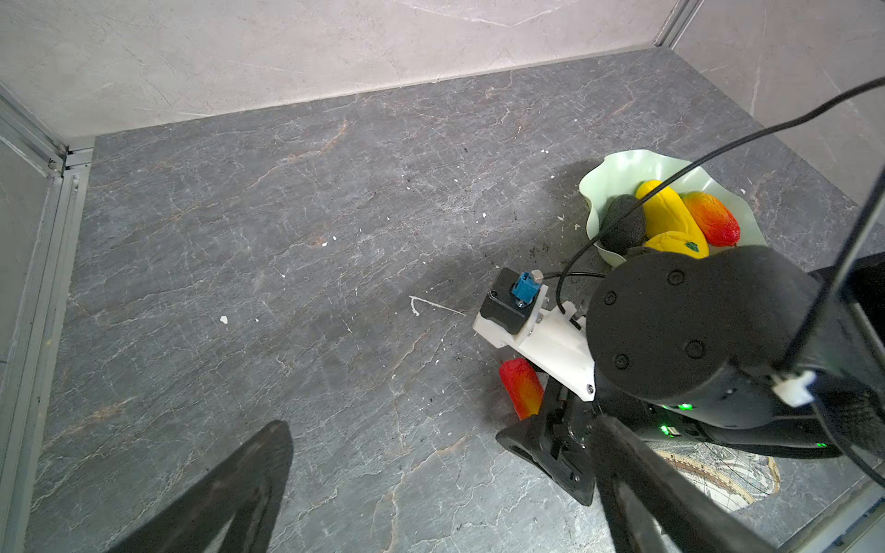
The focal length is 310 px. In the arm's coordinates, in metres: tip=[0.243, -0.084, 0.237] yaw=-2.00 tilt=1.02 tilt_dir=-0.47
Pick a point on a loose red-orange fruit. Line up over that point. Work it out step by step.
Loose red-orange fruit: pixel (522, 395)
Going straight down, the gripper lands at: (422, 462)
Gap right in the picture ≈ 0.093 m
Gap up in the picture ≈ 0.050 m
Picture right, in the arm's axes = (cos(yaw), sin(yaw)) = (cos(-2.00), sin(-2.00)) = (-0.416, -0.909)
Picture up, in the arm's axes = (-sin(yaw), cos(yaw)) = (0.909, -0.416)
Move = gap right × picture right + gap up × picture up = 0.093 × (-0.416, -0.909) + 0.050 × (0.909, -0.416) = (0.007, -0.105) m
New position = tip + move = (0.243, -0.084) + (0.007, -0.105) = (0.250, -0.189) m
Distance to move = √(0.007² + (-0.105)²) = 0.105 m
Already lined up (within 0.02 m)? 0.105 ≥ 0.02, so no
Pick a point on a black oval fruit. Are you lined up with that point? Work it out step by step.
Black oval fruit: pixel (622, 225)
Going straight down, the gripper lands at: (422, 462)
Gap right in the picture ≈ 0.251 m
Gap up in the picture ≈ 0.244 m
Picture right, in the arm's axes = (cos(yaw), sin(yaw)) = (cos(-2.00), sin(-2.00)) = (-0.416, -0.909)
Picture up, in the arm's axes = (-sin(yaw), cos(yaw)) = (0.909, -0.416)
Move = gap right × picture right + gap up × picture up = 0.251 × (-0.416, -0.909) + 0.244 × (0.909, -0.416) = (0.117, -0.330) m
New position = tip + move = (0.243, -0.084) + (0.117, -0.330) = (0.360, -0.414) m
Distance to move = √(0.117² + (-0.330)²) = 0.350 m
Lined up (within 0.02 m)? 0.350 ≥ 0.02, so no
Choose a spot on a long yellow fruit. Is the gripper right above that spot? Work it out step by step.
Long yellow fruit: pixel (665, 211)
Going straight down, the gripper lands at: (422, 462)
Gap right in the picture ≈ 0.303 m
Gap up in the picture ≈ 0.254 m
Picture right, in the arm's axes = (cos(yaw), sin(yaw)) = (cos(-2.00), sin(-2.00)) = (-0.416, -0.909)
Picture up, in the arm's axes = (-sin(yaw), cos(yaw)) = (0.909, -0.416)
Move = gap right × picture right + gap up × picture up = 0.303 × (-0.416, -0.909) + 0.254 × (0.909, -0.416) = (0.105, -0.381) m
New position = tip + move = (0.243, -0.084) + (0.105, -0.381) = (0.348, -0.465) m
Distance to move = √(0.105² + (-0.381)²) = 0.395 m
Lined up (within 0.02 m)? 0.395 ≥ 0.02, so no
